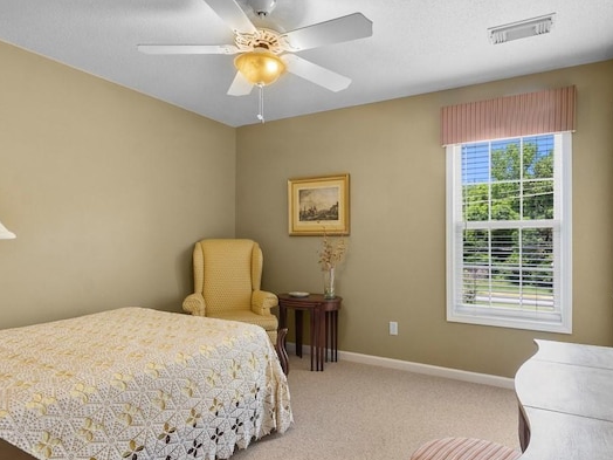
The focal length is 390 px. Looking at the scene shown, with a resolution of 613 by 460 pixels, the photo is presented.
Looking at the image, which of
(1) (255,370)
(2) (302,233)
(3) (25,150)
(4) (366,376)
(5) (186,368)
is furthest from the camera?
(2) (302,233)

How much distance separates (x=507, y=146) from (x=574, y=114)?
513mm

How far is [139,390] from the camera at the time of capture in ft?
5.73

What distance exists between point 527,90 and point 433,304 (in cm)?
194

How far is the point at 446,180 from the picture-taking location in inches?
135

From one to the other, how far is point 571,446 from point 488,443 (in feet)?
2.04

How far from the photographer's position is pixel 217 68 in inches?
121

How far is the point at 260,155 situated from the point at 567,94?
2.99 m

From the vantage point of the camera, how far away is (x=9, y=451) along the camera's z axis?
0.59 metres

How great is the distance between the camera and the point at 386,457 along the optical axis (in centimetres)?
220

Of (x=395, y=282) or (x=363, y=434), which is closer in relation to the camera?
(x=363, y=434)

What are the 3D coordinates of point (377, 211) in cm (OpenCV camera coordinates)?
(69, -18, 378)

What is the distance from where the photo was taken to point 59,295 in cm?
299

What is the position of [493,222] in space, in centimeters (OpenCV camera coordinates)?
(159, -6, 329)

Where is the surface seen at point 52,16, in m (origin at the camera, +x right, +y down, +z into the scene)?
(-1.51, -1.27, 2.37)

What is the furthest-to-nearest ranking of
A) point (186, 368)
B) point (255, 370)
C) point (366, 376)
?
point (366, 376)
point (255, 370)
point (186, 368)

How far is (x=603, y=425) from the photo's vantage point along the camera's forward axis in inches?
39.7

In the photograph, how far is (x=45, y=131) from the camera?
2.92 m

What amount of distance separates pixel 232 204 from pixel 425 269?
2361 millimetres

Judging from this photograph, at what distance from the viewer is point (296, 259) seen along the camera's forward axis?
4266mm

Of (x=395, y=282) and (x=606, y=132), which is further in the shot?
(x=395, y=282)

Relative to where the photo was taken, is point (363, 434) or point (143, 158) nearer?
point (363, 434)

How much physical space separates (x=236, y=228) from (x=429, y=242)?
7.53 ft
